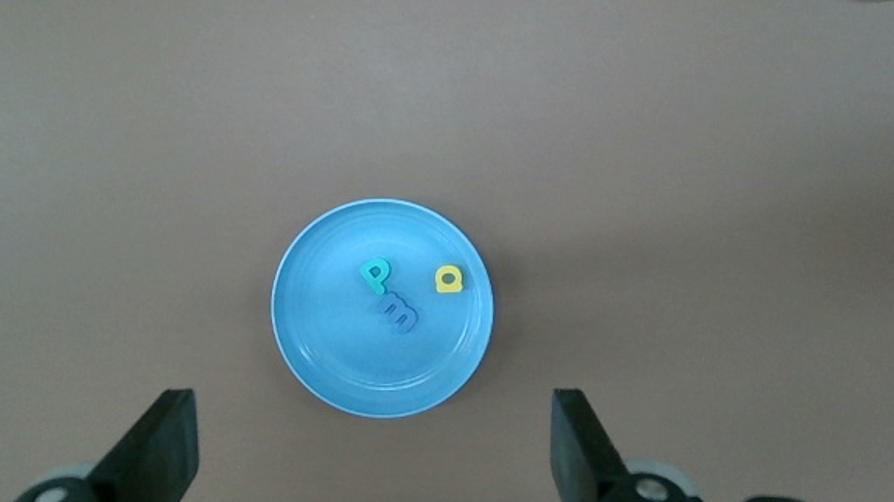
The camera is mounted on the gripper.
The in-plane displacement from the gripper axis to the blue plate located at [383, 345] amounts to 0.02 metres left and 0.13 metres down.
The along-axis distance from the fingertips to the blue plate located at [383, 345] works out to 0.38 metres.
